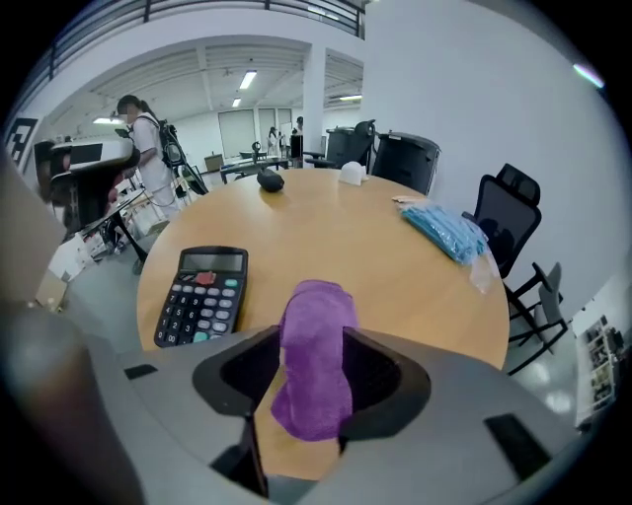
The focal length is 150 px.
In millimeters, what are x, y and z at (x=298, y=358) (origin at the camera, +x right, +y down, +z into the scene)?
(-12, 97, 123)

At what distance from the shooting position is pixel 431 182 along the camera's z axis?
126.0 cm

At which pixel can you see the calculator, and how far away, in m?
(202, 293), 0.158 m

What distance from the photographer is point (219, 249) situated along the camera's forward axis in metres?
0.193

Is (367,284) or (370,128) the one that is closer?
(367,284)

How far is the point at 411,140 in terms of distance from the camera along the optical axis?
0.971 meters

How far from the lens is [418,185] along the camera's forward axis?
3.925ft

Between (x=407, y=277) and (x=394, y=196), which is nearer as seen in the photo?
(x=407, y=277)

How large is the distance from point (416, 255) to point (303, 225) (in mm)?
242

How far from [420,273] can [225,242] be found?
36.9cm

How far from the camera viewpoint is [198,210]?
0.378m

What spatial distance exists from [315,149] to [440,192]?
189.1cm

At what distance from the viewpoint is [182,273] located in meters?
0.172

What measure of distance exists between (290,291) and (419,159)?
1.599 metres

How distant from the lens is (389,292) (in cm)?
20.0

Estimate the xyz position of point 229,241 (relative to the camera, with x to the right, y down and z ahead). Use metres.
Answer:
(-0.163, -0.028, 0.273)

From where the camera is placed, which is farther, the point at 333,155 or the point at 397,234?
the point at 333,155

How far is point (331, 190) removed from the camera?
490 mm
